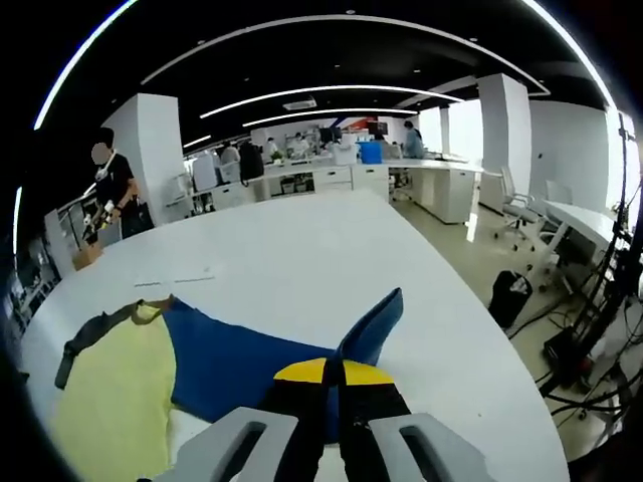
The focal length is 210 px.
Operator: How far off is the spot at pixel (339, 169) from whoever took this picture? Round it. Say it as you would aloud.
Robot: Seven feet
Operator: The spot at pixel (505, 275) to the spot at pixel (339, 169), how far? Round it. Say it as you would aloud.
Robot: Six feet
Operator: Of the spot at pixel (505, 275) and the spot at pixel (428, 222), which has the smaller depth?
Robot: The spot at pixel (505, 275)
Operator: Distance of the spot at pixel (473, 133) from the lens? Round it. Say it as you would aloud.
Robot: Ten feet
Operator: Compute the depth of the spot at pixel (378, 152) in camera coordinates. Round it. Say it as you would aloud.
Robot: Seven feet
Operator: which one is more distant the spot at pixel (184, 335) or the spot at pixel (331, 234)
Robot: The spot at pixel (331, 234)
